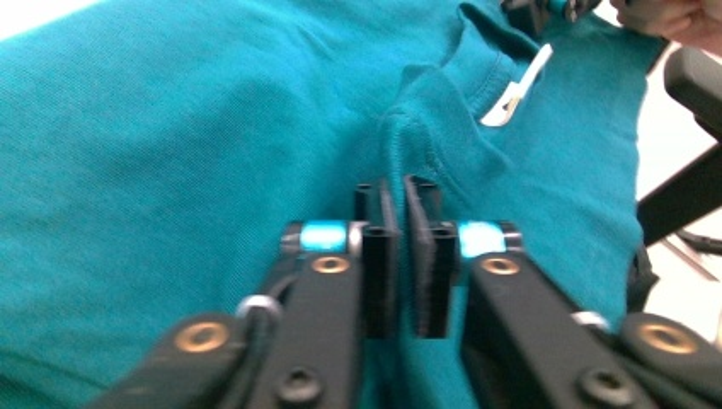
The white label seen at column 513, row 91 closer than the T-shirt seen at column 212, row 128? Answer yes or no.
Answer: No.
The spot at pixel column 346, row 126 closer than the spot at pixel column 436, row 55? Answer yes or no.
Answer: Yes.
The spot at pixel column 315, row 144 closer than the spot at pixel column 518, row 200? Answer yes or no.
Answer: Yes.
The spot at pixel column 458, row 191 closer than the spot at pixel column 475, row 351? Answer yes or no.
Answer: No.
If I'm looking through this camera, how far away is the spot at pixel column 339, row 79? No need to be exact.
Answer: 0.16 meters.
